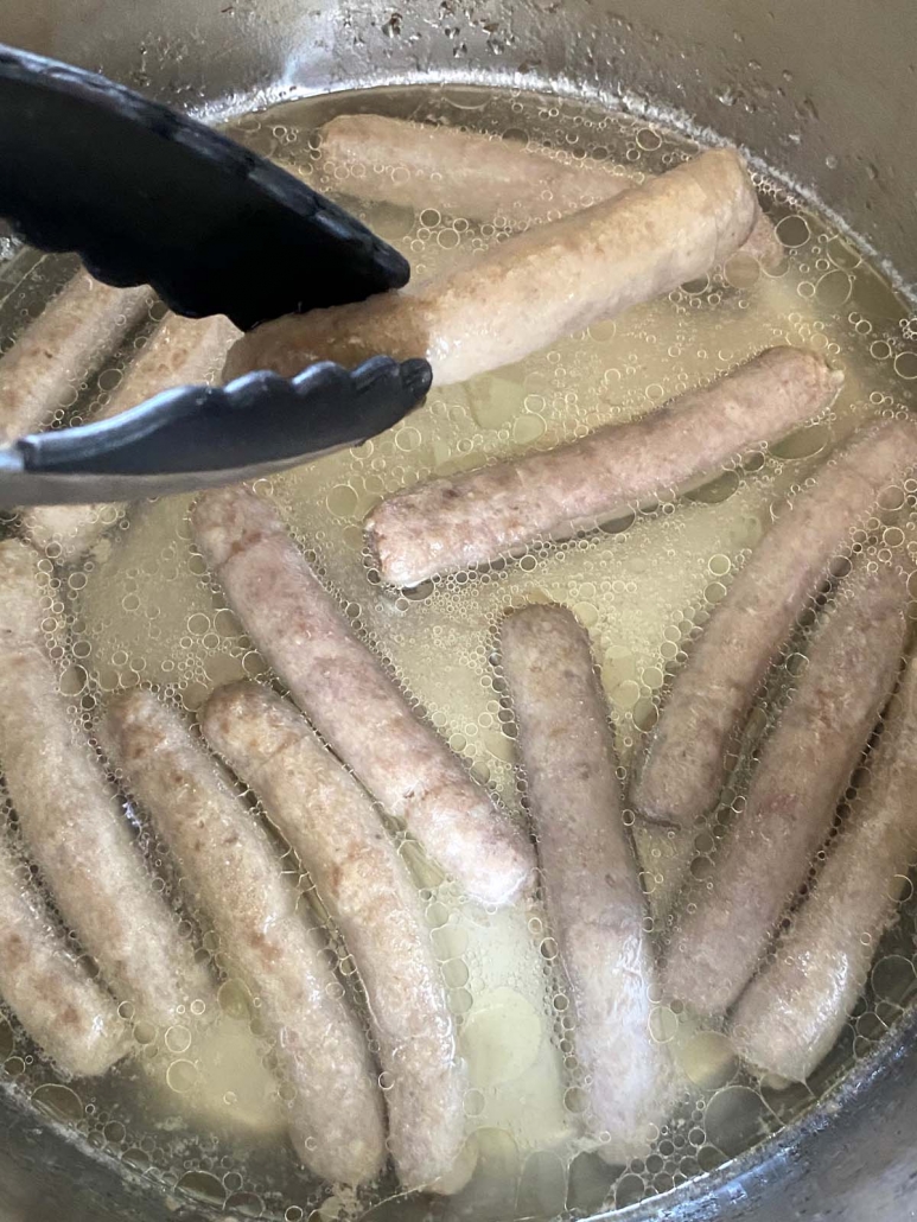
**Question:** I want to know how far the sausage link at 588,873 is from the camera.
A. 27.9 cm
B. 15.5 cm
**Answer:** A

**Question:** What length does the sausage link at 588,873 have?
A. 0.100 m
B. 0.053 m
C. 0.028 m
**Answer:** A

